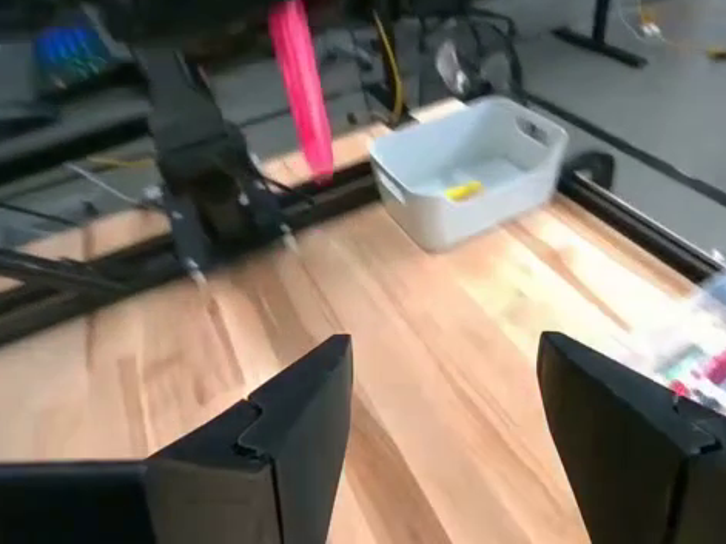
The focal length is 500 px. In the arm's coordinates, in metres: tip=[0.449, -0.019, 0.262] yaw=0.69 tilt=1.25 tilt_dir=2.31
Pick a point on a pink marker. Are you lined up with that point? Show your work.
Pink marker: pixel (287, 20)
Going straight down, the gripper lands: below the image
Error right in the image ≈ -0.043 m
Error up in the image ≈ 0.110 m
Image right, in the arm's axes = (cos(yaw), sin(yaw)) = (cos(0.69), sin(0.69)) = (0.771, 0.637)
Image up, in the arm's axes = (-sin(yaw), cos(yaw)) = (-0.637, 0.771)
Move = error right × image right + error up × image up = -0.043 × (0.771, 0.637) + 0.110 × (-0.637, 0.771) = (-0.103, 0.057) m
New position = tip + move = (0.449, -0.019) + (-0.103, 0.057) = (0.346, 0.038) m
Distance to move = √((-0.103)² + 0.057²) = 0.118 m
Lined up (within 0.02 m)? 0.118 ≥ 0.02, so no
